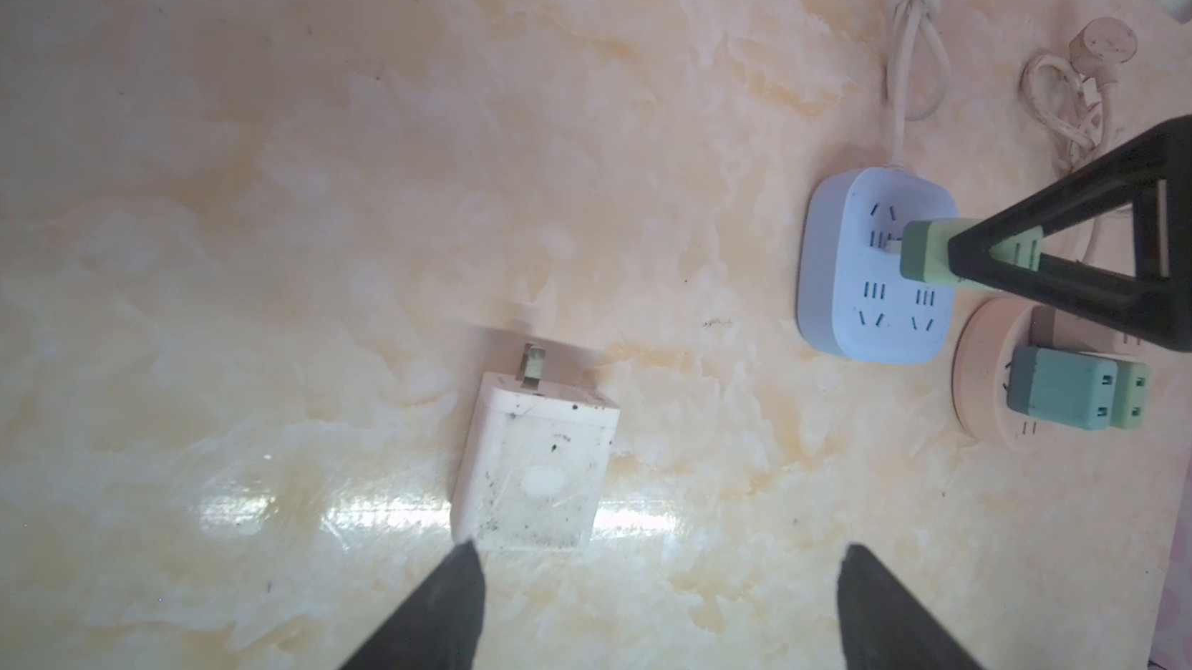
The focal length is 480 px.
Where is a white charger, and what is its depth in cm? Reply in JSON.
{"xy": [538, 457], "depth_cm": 18.3}
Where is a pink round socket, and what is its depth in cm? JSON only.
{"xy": [980, 353], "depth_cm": 32.5}
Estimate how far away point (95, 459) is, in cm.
15.2
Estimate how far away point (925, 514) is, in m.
0.340
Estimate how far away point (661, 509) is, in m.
0.245
